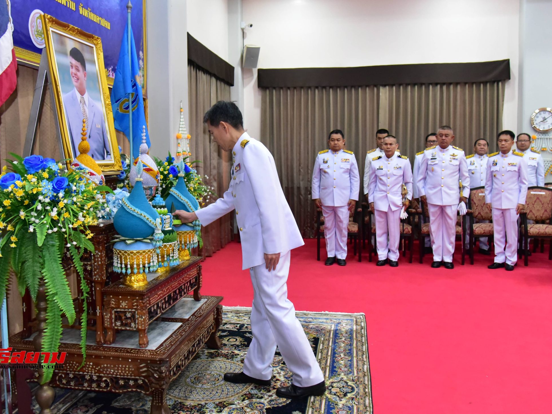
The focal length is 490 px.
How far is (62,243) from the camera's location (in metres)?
2.06

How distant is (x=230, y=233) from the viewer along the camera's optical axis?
295 inches

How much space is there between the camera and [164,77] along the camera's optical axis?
4.74 metres

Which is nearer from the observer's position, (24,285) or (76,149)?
(24,285)

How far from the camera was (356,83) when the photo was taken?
25.8ft

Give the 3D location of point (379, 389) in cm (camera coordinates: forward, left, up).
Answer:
(265, -55, -98)

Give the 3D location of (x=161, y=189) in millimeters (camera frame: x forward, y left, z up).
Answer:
(2949, 702, 104)

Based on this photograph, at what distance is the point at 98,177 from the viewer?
2598 mm

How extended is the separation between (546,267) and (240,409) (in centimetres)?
474

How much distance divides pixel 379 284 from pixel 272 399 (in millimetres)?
2681

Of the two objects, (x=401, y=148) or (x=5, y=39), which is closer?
(x=5, y=39)

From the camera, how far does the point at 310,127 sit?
8.10m

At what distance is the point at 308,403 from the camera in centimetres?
246

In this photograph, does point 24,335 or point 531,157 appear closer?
point 24,335

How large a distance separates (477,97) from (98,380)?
7261 millimetres

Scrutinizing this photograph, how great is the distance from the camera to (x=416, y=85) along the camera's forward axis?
7873mm

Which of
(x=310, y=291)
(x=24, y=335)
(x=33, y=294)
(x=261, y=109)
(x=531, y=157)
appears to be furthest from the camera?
(x=261, y=109)

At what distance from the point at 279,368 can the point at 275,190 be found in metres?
1.11

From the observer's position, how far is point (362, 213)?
21.5 ft

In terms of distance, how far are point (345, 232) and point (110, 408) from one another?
4070 millimetres

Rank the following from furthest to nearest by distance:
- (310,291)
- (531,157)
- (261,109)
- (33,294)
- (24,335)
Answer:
(261,109) > (531,157) > (310,291) > (24,335) > (33,294)

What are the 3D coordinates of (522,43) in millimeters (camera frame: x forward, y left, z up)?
(7428, -3650, 2419)

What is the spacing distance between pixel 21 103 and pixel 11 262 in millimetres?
1485
